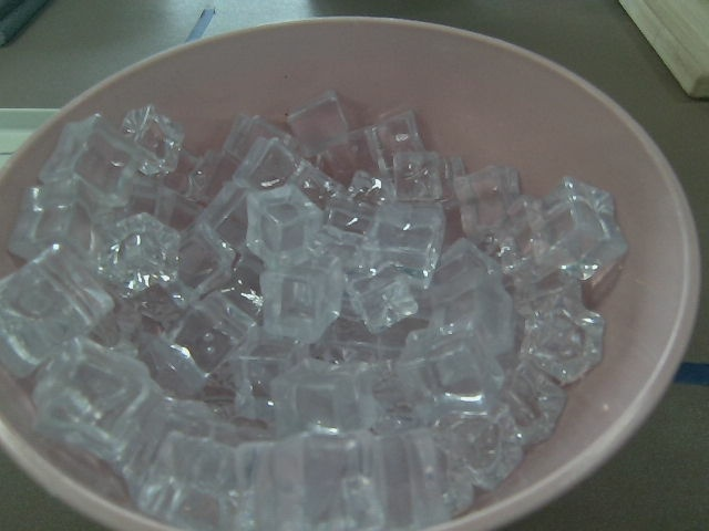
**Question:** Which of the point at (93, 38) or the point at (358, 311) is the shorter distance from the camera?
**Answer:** the point at (358, 311)

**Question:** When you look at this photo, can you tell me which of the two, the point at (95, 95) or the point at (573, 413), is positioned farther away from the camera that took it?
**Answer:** the point at (95, 95)

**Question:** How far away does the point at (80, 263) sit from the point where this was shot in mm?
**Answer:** 146 millimetres

